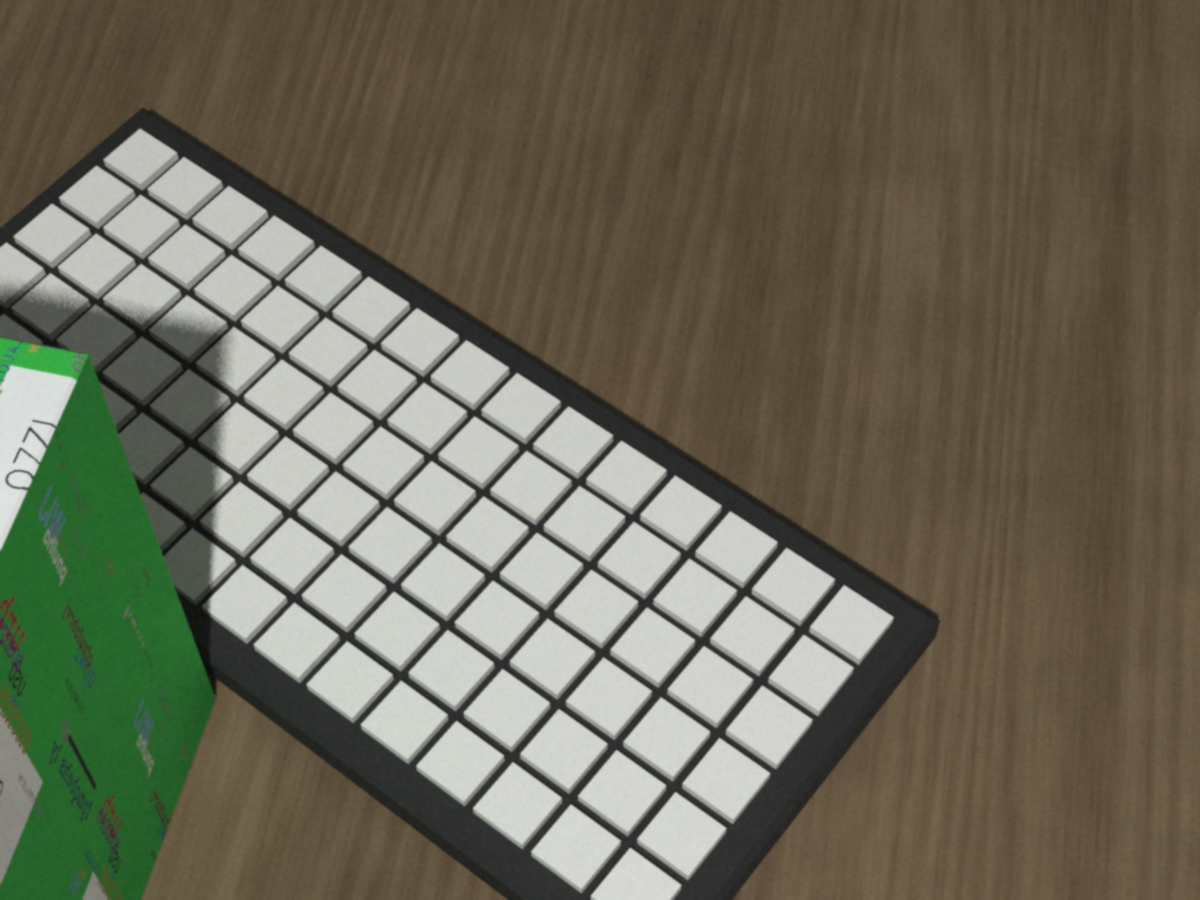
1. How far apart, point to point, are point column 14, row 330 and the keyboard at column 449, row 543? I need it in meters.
0.148 m
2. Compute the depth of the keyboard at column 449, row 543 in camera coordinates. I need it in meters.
0.578 m
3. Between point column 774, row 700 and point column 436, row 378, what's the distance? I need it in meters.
0.138 m
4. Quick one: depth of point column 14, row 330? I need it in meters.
0.614 m
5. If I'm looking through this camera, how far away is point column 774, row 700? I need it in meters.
0.548 m
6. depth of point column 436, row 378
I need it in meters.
0.604 m
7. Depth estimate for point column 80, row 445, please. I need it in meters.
0.436 m
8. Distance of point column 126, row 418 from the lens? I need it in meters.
0.599 m
